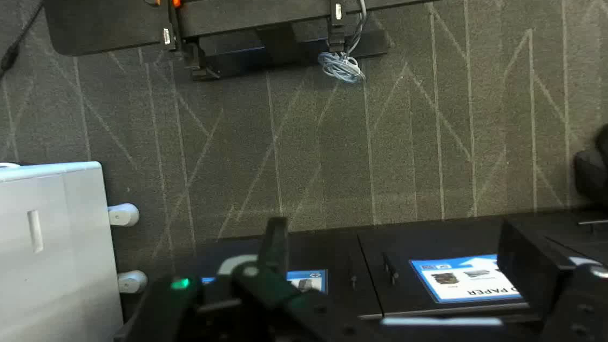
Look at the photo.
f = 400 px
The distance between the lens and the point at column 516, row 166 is 34.7in.
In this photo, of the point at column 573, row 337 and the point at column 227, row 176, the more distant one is the point at column 227, row 176.
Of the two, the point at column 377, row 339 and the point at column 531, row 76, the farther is the point at column 531, row 76.
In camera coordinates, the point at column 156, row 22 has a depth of 23.4in.
